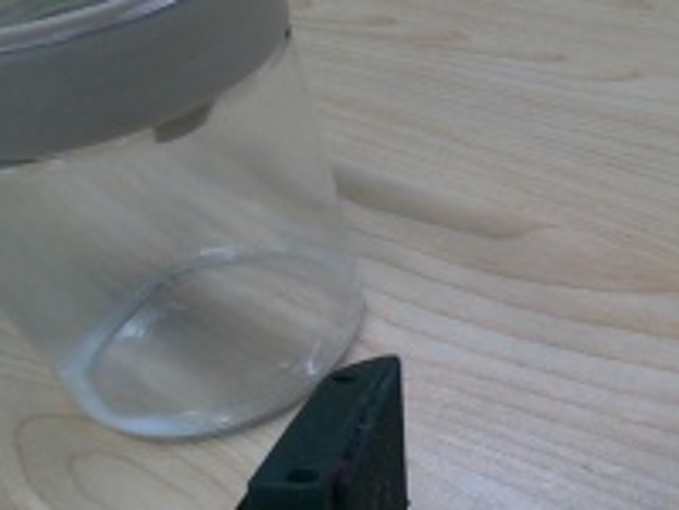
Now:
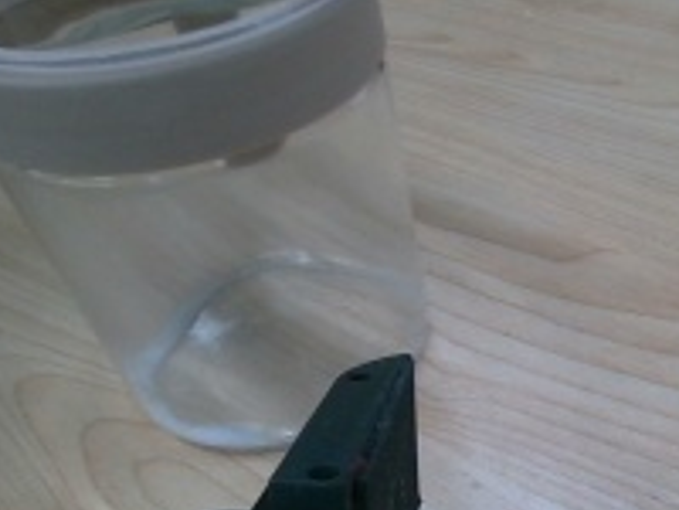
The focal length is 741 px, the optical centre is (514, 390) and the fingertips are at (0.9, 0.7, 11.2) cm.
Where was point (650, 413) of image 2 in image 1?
[585, 385]
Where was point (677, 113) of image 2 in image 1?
[619, 86]
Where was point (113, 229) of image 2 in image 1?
[23, 218]
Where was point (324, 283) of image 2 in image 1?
[258, 269]
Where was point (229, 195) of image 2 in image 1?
[143, 177]
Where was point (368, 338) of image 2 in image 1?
[304, 322]
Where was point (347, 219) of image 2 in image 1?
[271, 199]
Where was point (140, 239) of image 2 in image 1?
[55, 227]
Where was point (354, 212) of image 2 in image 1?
[277, 192]
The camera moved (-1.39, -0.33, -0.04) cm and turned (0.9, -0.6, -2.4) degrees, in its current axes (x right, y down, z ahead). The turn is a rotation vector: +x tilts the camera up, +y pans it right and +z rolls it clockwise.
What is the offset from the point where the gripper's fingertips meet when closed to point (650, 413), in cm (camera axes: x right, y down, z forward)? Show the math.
Same point in image 1: (585, 385)
Lens distortion: small
Without the rotation = (585, 385) rotated by (-0.9, 0.6, 2.4) degrees = (593, 400)
Disparity in x = 593 - 650 = -57 px
Pixels from centre = 593 - 514 = 79 px
Depth = (focal length * move right - pixels from centre * move ahead) / disparity = (741 * (-1.39) - 79 * (-0.04)) / (-57) = (-1029.99 - (-3.16)) / (-57) = -1026.83 / (-57) = 18.0 cm
Right of the camera = (x - centre x) * depth / focal length = (650 - 514) * 18.0 / 741 = 3.3 cm
Down from the camera = (y - centre y) * depth / focal length = (413 - 390) * 18.0 / 741 = 0.6 cm
Offset = (right, down, depth) - fingertips = (3.3, 0.6, 18.0) - (0.9, 0.7, 11.2) = (2.4, -0.1, 6.8) cm
Between the fingers? no
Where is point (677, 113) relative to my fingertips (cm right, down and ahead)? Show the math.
Same point in image 1: (619, 86)
Lens distortion: small
Without the rotation = (619, 86) rotated by (-0.9, 0.6, 2.4) degrees = (639, 104)
Disparity in x = 639 - 677 = -38 px
Pixels from centre = 639 - 514 = 125 px
Depth = (focal length * move right - pixels from centre * move ahead) / disparity = (741 * (-1.39) - 125 * (-0.04)) / (-38) = (-1029.99 - (-5)) / (-38) = -1024.99 / (-38) = 27.0 cm
Right of the camera = (x - centre x) * depth / focal length = (677 - 514) * 27.0 / 741 = 5.9 cm
Down from the camera = (y - centre y) * depth / focal length = (113 - 390) * 27.0 / 741 = -10.1 cm
Offset = (right, down, depth) - fingertips = (5.9, -10.1, 27.0) - (0.9, 0.7, 11.2) = (5.0, -10.8, 15.8) cm
Between the fingers? no
